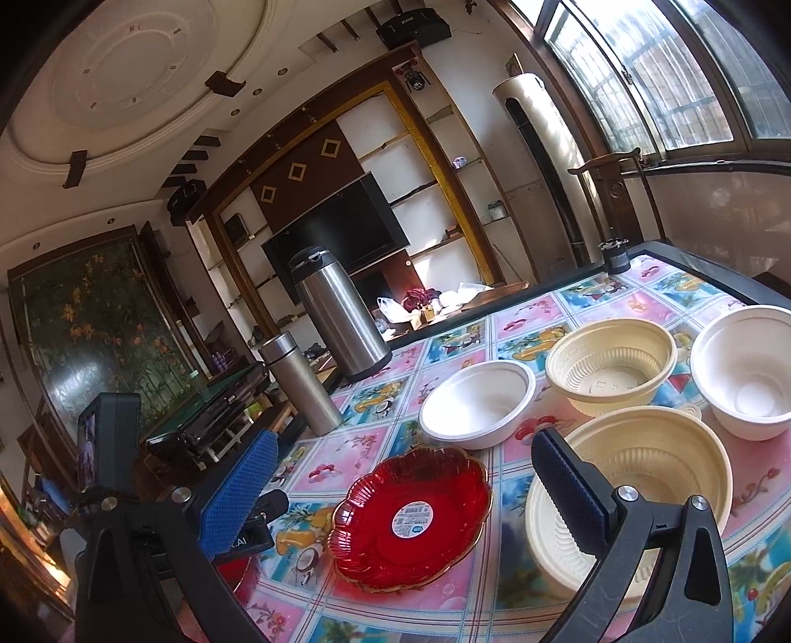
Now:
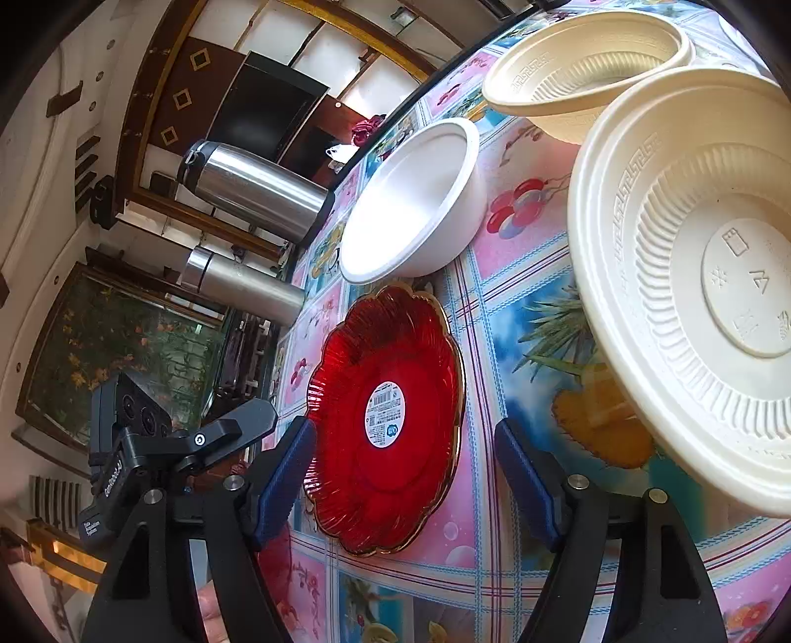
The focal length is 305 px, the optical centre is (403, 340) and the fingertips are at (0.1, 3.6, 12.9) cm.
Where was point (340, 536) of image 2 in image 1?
[361, 581]
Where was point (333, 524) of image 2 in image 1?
[352, 573]
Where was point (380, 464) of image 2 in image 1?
[398, 547]
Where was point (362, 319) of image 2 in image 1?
[416, 460]
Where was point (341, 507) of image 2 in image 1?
[358, 567]
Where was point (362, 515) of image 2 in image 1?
[371, 574]
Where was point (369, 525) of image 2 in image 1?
[375, 582]
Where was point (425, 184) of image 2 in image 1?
[485, 394]
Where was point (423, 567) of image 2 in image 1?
[418, 612]
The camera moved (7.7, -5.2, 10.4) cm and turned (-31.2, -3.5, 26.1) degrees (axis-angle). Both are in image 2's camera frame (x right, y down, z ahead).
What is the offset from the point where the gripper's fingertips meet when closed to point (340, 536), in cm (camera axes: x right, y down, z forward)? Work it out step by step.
Match in image 1: (361, 581)
Lens distortion: too large to triangulate
Depth ≈ 14.7 cm
Right of the camera ≈ -3.6 cm
Down from the camera ≈ 11.3 cm
From the fingertips = (right, down, depth) - fingertips = (-3.6, 11.3, 14.7) - (0.1, 3.6, 12.9) = (-3.7, 7.7, 1.8) cm
Would closing now pinch that exact spot? no
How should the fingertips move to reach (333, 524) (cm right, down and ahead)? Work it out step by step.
Match in image 1: (352, 573)
Lens distortion: too large to triangulate
Depth ≈ 16.0 cm
Right of the camera ≈ -4.3 cm
Down from the camera ≈ 11.3 cm
From the fingertips = (right, down, depth) - fingertips = (-4.3, 11.3, 16.0) - (0.1, 3.6, 12.9) = (-4.4, 7.7, 3.1) cm
Would closing now pinch that exact spot? no
